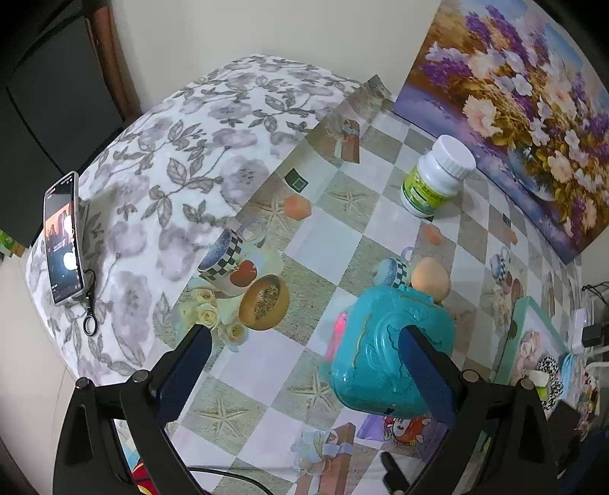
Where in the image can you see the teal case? column 385, row 360
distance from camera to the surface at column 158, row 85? Roughly 65 centimeters.
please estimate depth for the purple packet 16 centimeters or so.
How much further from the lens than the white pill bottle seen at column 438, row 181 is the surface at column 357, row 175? Just about 7 centimeters.
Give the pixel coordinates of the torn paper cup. I don't see any torn paper cup in this image.
